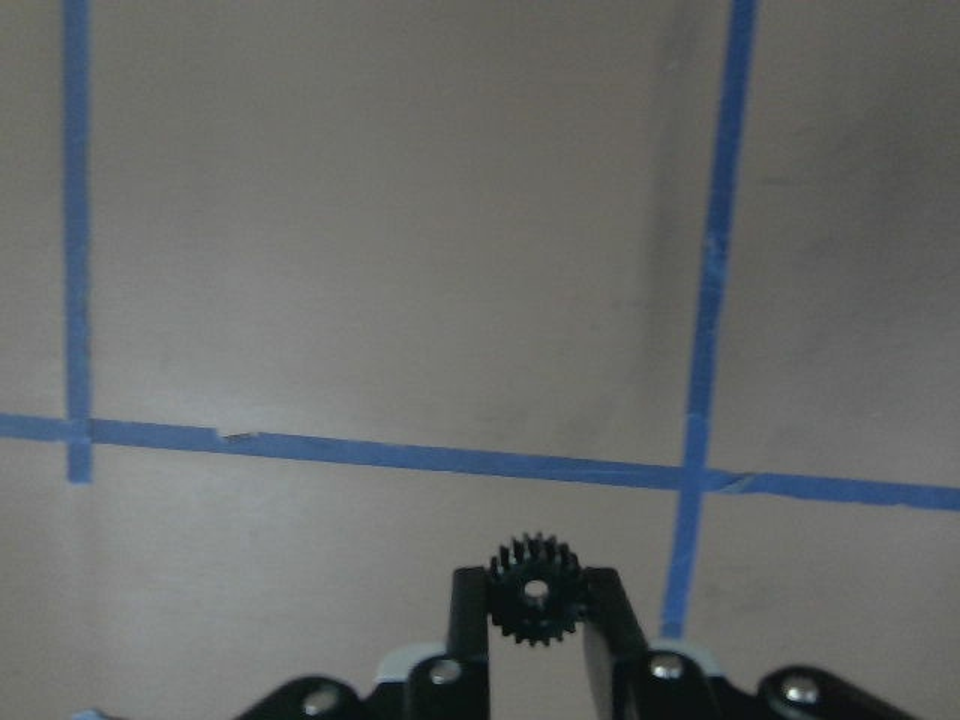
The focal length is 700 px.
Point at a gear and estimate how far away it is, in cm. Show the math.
Location: (525, 563)
Opposite edges: (534, 536), (540, 641)
Apparent span = sqrt((540 - 534)^2 + (641 - 536)^2) = 105 px
Actual span: about 2.1 cm
Depth = focal length * actual span / apparent span = 700 * 2.1 / 105 = 14.0 cm
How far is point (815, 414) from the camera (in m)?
0.279
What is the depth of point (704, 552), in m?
0.288
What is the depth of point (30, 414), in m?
0.277
